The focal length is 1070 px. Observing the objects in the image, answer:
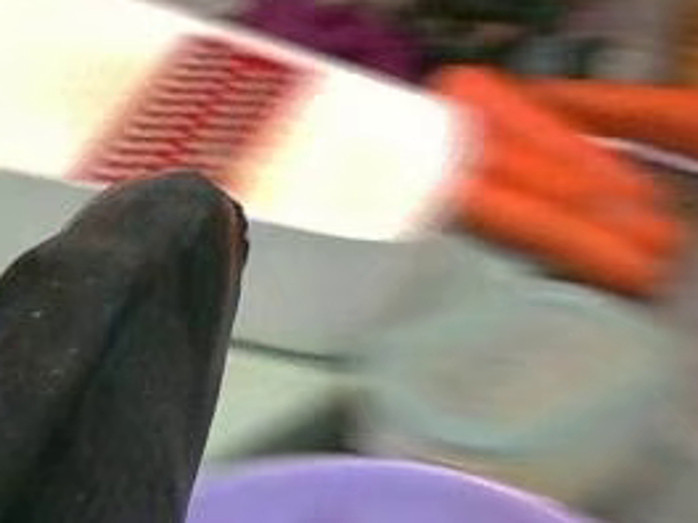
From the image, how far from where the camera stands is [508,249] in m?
0.442

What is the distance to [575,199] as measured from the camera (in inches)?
17.79

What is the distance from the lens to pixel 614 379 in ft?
1.012

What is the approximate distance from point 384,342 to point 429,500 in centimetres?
9.5

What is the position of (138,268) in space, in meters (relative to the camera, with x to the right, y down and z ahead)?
(-0.014, 0.000, 0.077)

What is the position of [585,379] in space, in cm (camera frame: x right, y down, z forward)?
(6.9, 3.4, 30.8)

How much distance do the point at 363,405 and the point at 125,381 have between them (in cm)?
23.6

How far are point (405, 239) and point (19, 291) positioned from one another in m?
0.261

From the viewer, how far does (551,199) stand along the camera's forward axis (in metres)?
0.452

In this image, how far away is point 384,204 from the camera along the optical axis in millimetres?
351

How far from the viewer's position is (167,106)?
39.4 cm

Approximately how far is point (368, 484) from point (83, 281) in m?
0.169

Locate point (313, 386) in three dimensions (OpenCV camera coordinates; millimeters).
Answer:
(-10, 38, 342)

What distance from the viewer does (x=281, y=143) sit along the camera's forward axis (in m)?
0.382

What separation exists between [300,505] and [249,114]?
0.188 metres

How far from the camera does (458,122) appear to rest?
1.254 feet

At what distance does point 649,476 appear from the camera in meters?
0.338
